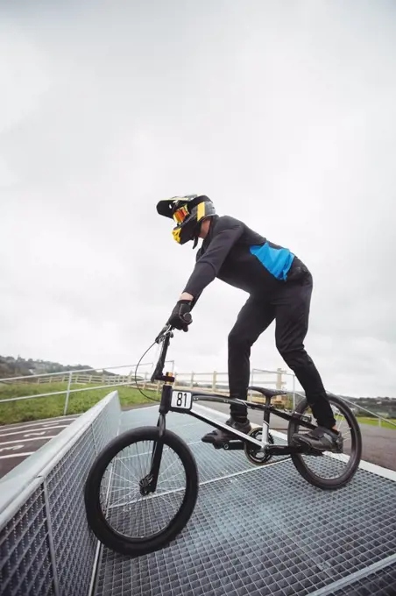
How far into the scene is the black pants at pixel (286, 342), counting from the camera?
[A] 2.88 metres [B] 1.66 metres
[B] 1.66 metres

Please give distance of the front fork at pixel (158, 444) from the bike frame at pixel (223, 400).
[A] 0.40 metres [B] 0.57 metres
[A] 0.40 metres

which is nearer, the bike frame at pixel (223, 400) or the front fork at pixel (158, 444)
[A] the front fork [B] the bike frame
[A] the front fork

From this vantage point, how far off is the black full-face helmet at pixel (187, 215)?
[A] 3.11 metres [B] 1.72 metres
[B] 1.72 metres

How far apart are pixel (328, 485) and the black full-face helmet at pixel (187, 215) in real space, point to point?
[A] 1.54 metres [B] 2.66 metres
[A] 1.54 metres

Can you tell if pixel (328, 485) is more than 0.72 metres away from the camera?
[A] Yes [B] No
[A] Yes

